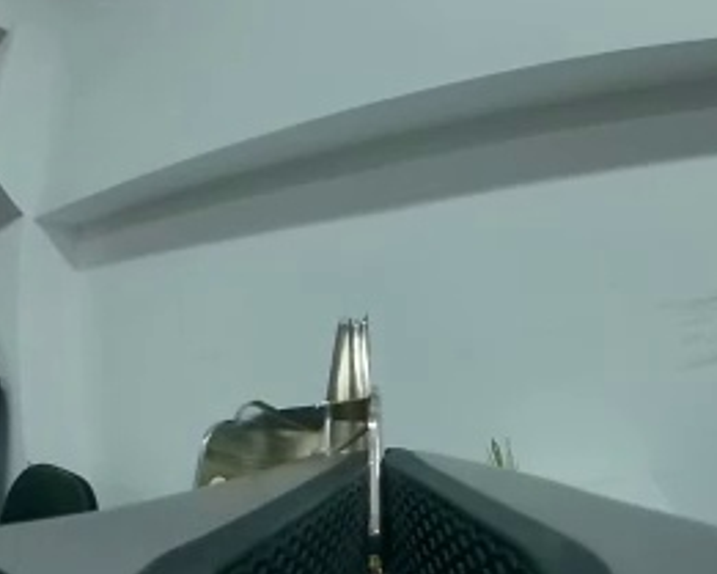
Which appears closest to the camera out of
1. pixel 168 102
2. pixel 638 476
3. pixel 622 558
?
pixel 622 558

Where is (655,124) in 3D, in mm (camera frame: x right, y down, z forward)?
(586, -311, 664)

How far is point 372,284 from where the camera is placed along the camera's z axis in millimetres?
869

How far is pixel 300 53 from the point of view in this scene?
0.777m

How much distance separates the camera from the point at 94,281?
1.229m

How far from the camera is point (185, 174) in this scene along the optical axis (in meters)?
0.967

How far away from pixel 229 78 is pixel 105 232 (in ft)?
2.338

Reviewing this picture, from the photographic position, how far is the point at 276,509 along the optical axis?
0.274 ft

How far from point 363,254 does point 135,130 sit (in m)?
0.681

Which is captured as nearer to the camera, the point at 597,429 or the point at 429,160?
the point at 597,429

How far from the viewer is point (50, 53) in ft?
4.016

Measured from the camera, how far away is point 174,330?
1.072 m

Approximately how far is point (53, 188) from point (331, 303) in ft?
3.179

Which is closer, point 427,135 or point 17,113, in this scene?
point 427,135

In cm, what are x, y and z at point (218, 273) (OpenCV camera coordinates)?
(-35.6, -3.2, 102.7)

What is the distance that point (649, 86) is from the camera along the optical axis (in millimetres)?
654

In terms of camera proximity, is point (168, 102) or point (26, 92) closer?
point (168, 102)

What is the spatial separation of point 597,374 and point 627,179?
376 millimetres

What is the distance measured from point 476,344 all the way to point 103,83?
1.260 m

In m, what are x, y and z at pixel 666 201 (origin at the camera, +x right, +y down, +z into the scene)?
(0.581, -0.151, 0.655)

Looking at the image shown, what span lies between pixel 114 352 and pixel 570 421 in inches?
48.08

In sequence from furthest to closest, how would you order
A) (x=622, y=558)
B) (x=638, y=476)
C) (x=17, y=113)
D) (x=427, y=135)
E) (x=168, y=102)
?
(x=17, y=113)
(x=168, y=102)
(x=427, y=135)
(x=638, y=476)
(x=622, y=558)

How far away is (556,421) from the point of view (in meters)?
0.716
